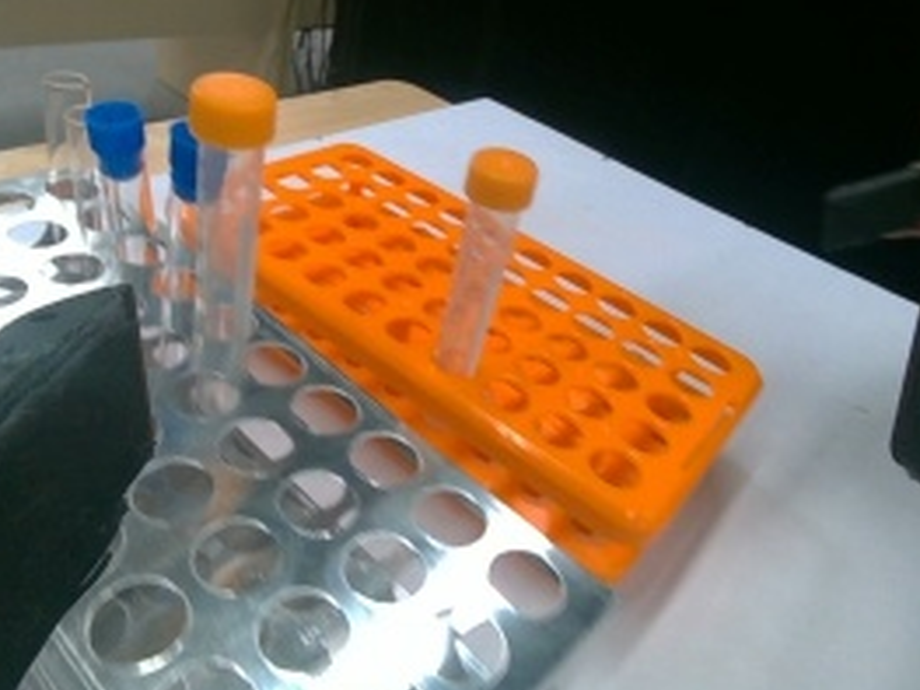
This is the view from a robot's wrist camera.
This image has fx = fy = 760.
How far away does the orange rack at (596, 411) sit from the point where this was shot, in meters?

0.278 m or so.

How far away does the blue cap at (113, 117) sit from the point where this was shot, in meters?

0.218 m or so.

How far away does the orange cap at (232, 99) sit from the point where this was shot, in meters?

0.178 m or so.

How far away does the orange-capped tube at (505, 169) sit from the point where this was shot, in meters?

0.224 m or so.

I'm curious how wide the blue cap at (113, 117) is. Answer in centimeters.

1.5 cm or so.

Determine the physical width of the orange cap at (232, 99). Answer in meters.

0.019 m

